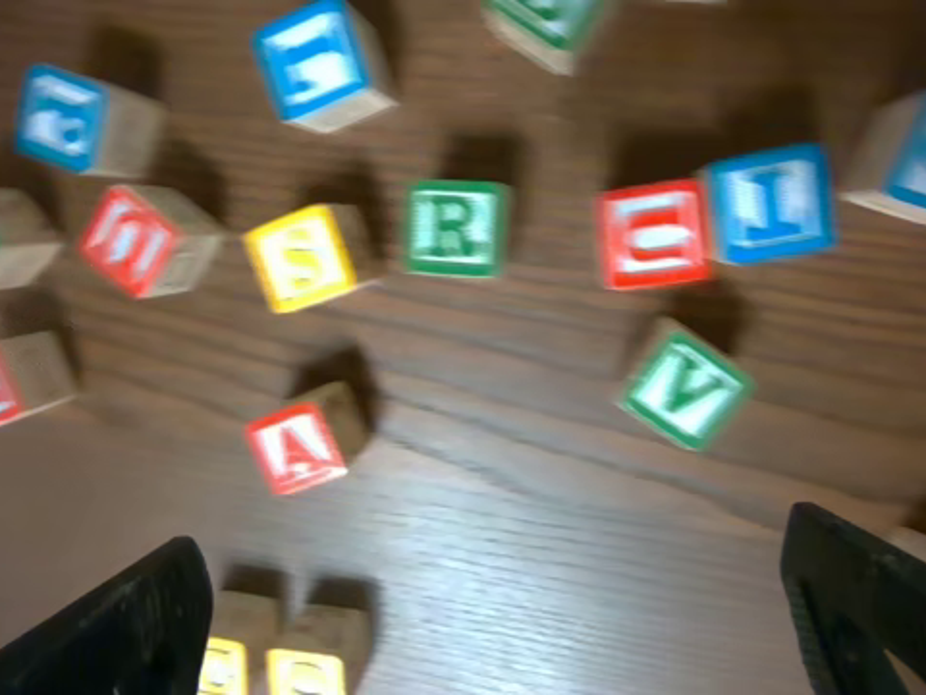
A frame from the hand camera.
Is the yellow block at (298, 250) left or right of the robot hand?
Left.

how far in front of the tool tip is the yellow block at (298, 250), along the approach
Roughly 13.2cm.

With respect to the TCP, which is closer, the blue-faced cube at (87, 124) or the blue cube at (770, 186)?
The blue cube.

